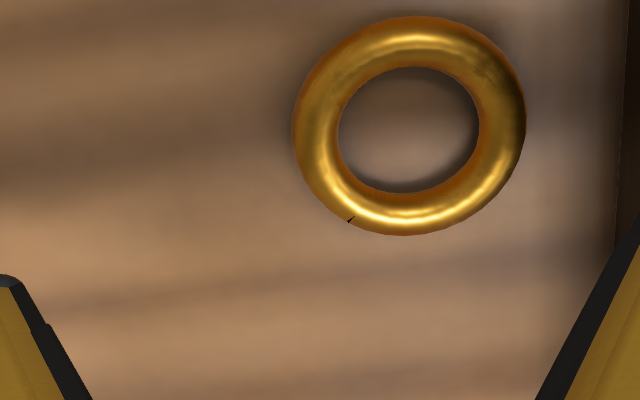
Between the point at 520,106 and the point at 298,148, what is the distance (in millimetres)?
55

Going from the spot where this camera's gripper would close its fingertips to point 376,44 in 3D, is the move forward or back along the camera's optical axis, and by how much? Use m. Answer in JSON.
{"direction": "forward", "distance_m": 0.022}

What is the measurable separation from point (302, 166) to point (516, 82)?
0.182 feet

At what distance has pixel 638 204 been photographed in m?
0.156

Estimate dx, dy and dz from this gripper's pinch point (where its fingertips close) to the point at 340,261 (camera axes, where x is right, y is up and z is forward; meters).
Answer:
(0.003, -0.002, 0.066)

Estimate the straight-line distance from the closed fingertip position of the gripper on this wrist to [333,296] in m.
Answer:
0.075

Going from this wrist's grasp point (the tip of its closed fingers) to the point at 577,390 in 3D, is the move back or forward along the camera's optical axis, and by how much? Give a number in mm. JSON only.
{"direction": "back", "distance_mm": 49}

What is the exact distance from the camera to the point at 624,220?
0.549 ft

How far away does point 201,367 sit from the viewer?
0.677 ft

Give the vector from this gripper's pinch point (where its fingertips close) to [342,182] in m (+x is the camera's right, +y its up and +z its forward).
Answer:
(0.003, 0.021, 0.041)

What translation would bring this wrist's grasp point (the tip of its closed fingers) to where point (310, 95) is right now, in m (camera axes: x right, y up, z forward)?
(-0.005, 0.041, 0.029)

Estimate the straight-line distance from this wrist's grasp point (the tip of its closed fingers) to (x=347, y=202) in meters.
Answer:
0.045

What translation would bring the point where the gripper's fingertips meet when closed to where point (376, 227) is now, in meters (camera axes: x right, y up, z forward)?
(0.012, 0.009, 0.047)

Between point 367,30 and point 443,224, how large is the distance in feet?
0.182

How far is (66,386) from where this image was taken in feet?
0.283

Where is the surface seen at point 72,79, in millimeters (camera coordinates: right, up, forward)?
(-63, 31, 155)

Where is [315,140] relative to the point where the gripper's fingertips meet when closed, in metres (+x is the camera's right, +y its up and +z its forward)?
(-0.004, 0.031, 0.033)

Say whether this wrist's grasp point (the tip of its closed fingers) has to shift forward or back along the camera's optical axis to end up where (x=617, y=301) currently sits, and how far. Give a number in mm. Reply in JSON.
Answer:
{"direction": "back", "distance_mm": 39}

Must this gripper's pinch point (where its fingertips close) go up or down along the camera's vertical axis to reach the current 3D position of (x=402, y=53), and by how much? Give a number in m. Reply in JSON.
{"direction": "up", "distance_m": 0.050}

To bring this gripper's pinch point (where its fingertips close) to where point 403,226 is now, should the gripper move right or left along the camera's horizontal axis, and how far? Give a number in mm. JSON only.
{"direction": "right", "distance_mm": 19}
